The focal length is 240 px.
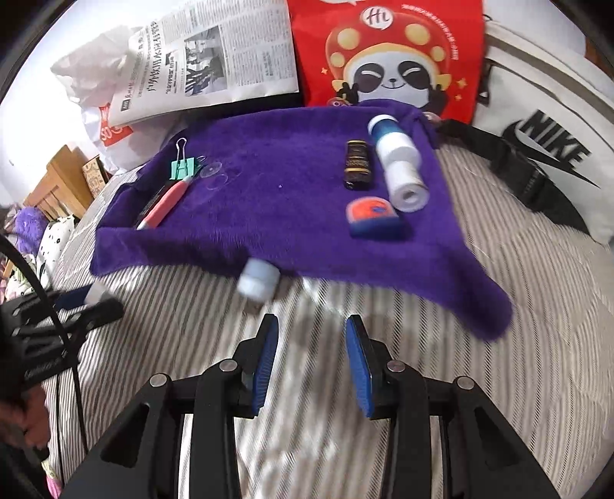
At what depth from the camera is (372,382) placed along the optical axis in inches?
2.79

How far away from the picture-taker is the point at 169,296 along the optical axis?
0.542ft

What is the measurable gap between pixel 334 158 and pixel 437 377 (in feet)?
0.69

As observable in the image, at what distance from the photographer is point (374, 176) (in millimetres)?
199

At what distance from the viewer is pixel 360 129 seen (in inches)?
9.29

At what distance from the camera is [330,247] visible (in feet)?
0.41

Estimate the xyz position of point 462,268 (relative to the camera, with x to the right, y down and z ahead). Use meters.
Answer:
(0.080, 0.004, 0.108)

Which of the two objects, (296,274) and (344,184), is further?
(344,184)

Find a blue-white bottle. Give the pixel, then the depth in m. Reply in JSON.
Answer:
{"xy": [395, 161], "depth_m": 0.175}

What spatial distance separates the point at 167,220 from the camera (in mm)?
212

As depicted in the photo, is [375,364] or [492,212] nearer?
[375,364]

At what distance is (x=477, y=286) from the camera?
10.6 cm

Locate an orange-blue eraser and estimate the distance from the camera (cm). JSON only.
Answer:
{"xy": [374, 217], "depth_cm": 14.8}

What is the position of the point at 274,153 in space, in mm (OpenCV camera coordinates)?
(-42, -121, 245)

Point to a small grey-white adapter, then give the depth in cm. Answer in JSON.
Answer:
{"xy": [258, 282], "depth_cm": 13.8}

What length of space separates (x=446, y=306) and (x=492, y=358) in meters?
0.05

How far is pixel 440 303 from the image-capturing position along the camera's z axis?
0.13 metres

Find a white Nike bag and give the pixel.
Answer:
(544, 153)

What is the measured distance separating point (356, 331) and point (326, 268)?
0.05 meters

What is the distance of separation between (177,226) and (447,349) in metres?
0.24

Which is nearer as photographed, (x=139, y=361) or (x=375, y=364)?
(x=375, y=364)

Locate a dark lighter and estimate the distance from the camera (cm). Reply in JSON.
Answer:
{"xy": [357, 164], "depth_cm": 20.0}

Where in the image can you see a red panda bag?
(388,53)
